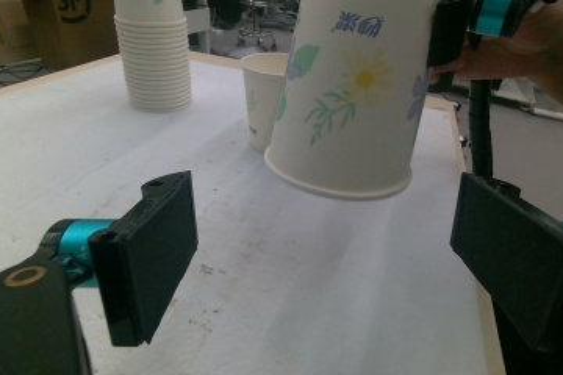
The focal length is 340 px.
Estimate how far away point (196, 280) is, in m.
0.202
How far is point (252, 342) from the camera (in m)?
0.174
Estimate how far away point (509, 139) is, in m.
1.930
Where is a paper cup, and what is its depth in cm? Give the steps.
Location: (351, 110)
Edge pixels: (287, 81), (422, 106)
Size in the image = √((422 - 287)² + (106 - 81)²) = 137 px
Real size ≈ 5.2 cm
Depth = focal length × real size / size in the image = 340 × 5.2 / 137 = 12.9 cm
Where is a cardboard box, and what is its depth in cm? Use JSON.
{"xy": [74, 32], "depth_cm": 208.7}
